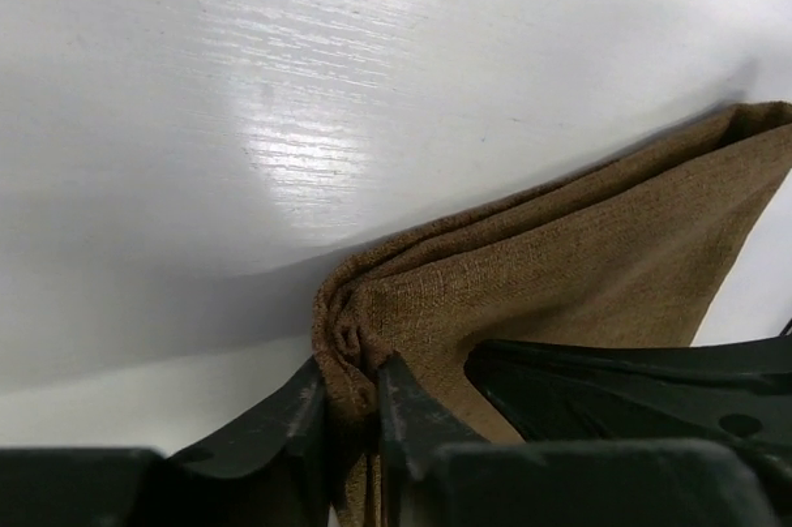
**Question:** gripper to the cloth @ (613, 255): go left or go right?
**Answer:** right

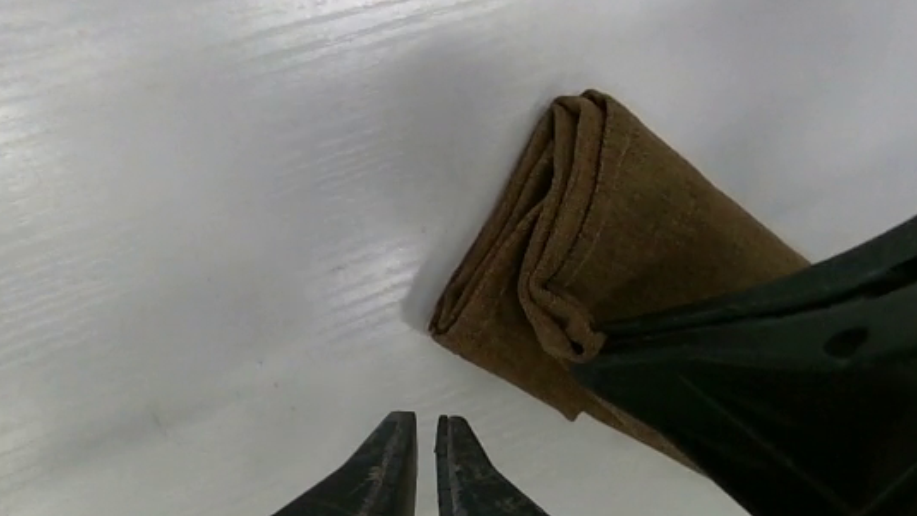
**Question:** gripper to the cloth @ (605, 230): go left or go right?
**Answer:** right

